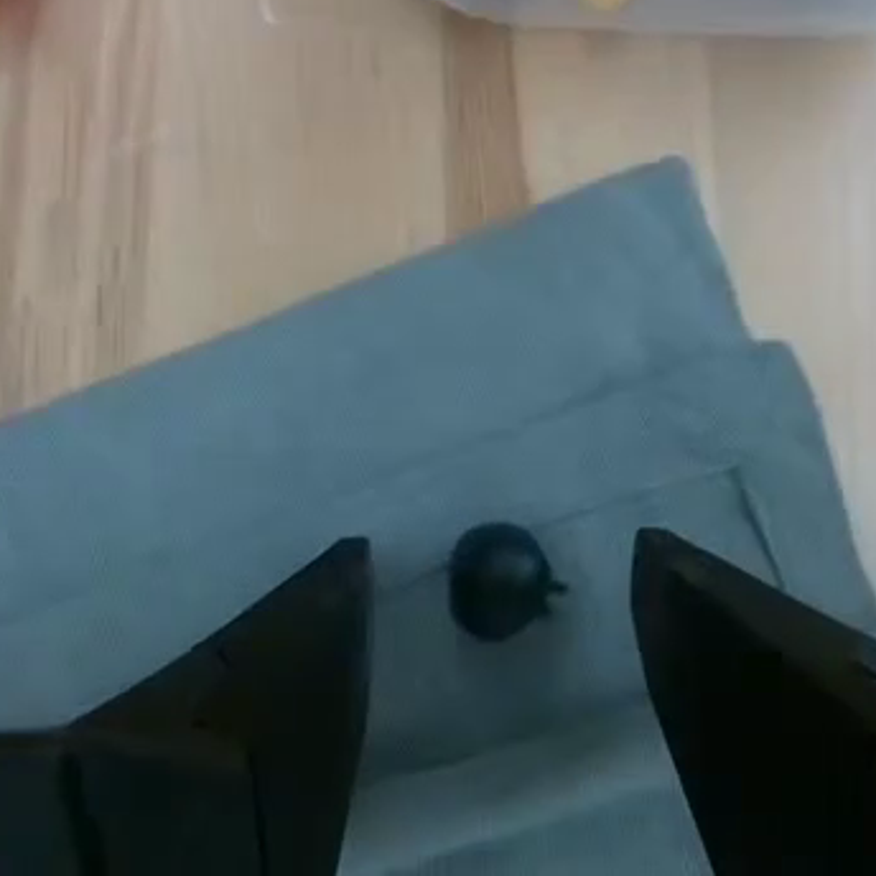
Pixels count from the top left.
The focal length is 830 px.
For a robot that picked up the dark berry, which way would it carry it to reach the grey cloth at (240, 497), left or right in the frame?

Left.

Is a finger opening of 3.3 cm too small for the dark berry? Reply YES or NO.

NO.

